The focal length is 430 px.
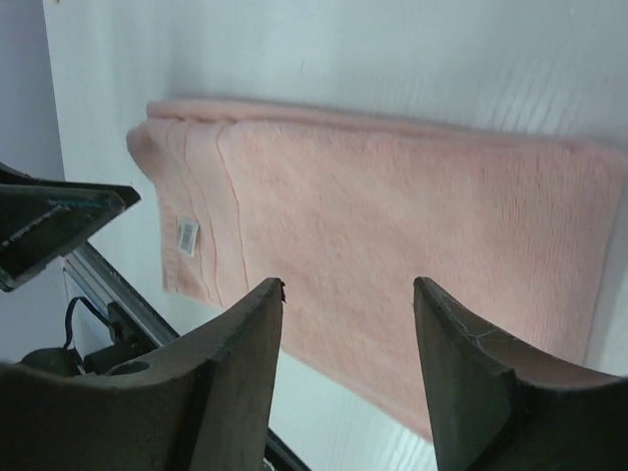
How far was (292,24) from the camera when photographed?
275mm

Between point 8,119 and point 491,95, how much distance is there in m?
0.689

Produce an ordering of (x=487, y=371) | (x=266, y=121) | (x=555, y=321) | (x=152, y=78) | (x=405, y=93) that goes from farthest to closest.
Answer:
1. (x=152, y=78)
2. (x=266, y=121)
3. (x=405, y=93)
4. (x=555, y=321)
5. (x=487, y=371)

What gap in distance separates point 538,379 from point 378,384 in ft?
0.804

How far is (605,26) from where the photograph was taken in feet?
0.517

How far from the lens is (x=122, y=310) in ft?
2.020

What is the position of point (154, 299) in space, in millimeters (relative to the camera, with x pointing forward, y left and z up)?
(536, 189, -76)

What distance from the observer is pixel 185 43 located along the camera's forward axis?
0.363 metres

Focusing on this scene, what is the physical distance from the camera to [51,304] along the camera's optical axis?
32.13 inches

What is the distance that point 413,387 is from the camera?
0.271 meters

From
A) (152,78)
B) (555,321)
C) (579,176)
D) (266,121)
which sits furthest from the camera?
(152,78)

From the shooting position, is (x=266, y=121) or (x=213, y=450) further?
(x=266, y=121)

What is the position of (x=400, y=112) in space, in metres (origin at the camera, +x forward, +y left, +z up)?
(0.233, -0.047, 0.067)

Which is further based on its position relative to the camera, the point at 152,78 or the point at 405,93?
the point at 152,78

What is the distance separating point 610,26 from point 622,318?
0.120m

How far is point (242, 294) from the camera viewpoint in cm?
38.0

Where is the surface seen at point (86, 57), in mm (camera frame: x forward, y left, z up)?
(511, 256, 201)

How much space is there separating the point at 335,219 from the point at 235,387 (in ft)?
0.662

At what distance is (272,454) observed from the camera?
42.0cm

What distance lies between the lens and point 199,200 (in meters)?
0.394

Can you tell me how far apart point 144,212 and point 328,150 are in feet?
0.972

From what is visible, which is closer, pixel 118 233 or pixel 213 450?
pixel 213 450

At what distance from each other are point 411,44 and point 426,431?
231 millimetres
